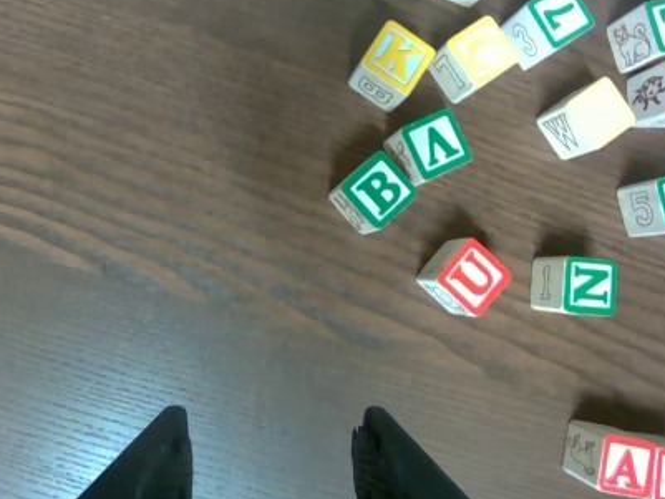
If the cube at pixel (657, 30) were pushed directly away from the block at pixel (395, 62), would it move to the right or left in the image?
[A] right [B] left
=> [A]
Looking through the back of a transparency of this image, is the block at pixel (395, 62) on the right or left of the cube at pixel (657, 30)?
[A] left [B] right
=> [B]
